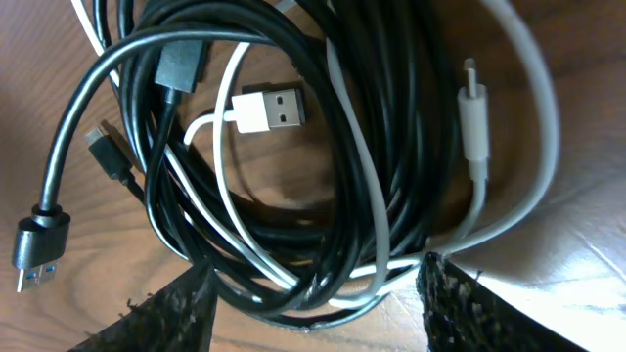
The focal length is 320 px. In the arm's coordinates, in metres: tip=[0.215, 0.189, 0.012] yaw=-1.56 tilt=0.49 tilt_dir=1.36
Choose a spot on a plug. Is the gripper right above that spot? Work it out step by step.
Plug: pixel (44, 228)
Where the gripper would land: (321, 276)
Error right in the image ≈ -0.083 m
Error up in the image ≈ 0.013 m
Image right, in the arm's axes = (cos(yaw), sin(yaw)) = (cos(-1.56), sin(-1.56)) = (0.011, -1.000)
Image up, in the arm's axes = (-sin(yaw), cos(yaw)) = (1.000, 0.011)
Move = error right × image right + error up × image up = -0.083 × (0.011, -1.000) + 0.013 × (1.000, 0.011) = (0.012, 0.083) m
New position = tip + move = (0.215, 0.189) + (0.012, 0.083) = (0.227, 0.272) m
Length of the move = √(0.012² + 0.083²) = 0.084 m
Lined up (within 0.02 m)? 0.084 ≥ 0.02, so no
